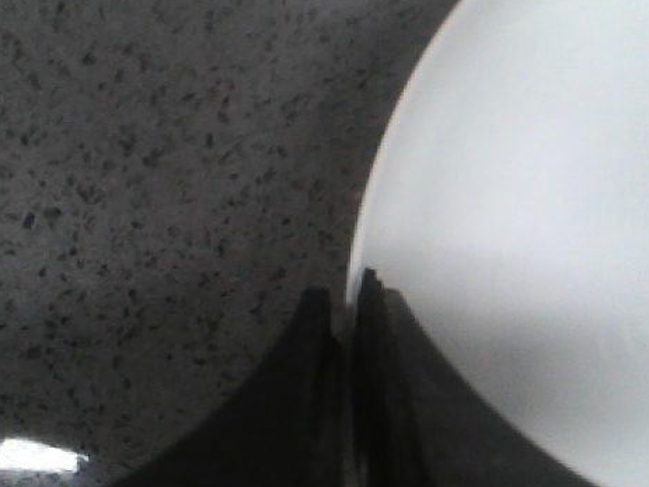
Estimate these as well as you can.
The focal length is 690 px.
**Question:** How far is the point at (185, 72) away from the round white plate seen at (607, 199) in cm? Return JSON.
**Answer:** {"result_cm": 11}

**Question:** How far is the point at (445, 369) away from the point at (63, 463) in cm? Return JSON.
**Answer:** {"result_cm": 10}

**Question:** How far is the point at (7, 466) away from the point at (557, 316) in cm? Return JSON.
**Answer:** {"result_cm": 13}

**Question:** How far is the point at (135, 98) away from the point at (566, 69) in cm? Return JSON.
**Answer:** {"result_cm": 11}

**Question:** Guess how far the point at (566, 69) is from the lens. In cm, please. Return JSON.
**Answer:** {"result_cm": 17}

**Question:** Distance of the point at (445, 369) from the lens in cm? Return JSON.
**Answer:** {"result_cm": 9}

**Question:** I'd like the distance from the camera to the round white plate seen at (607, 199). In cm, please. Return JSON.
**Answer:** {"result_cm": 17}

